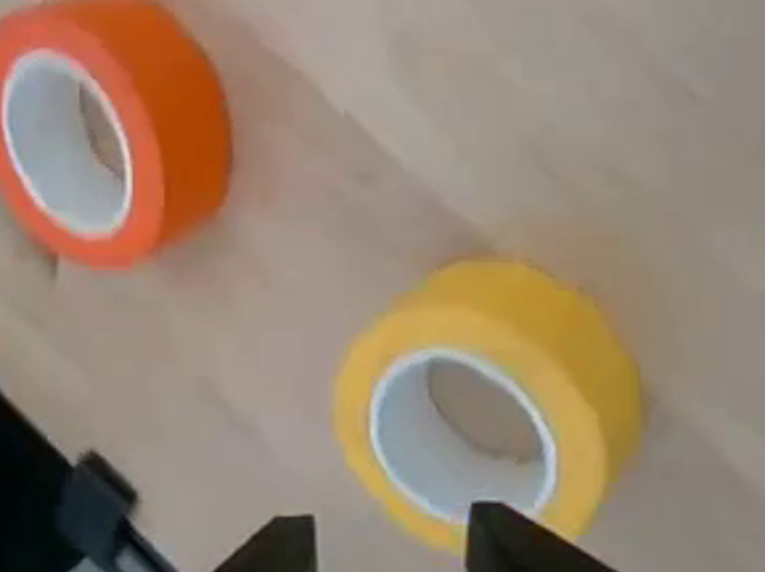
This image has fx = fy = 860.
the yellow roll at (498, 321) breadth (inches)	2.4
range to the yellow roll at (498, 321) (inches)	6.3
